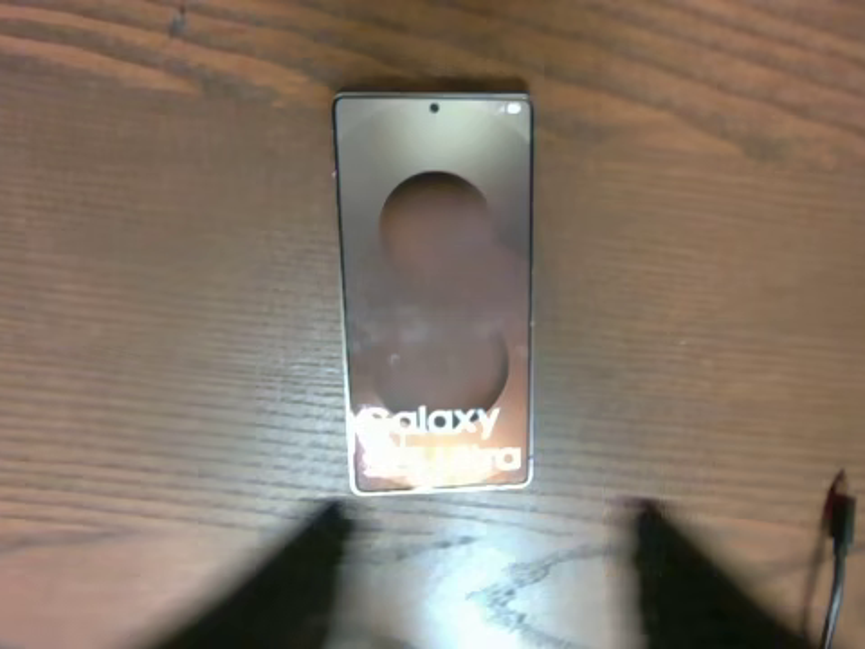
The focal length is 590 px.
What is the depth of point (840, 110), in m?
0.254
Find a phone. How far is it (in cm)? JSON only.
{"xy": [433, 150], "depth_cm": 23.3}
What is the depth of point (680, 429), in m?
0.276
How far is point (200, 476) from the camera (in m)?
0.249
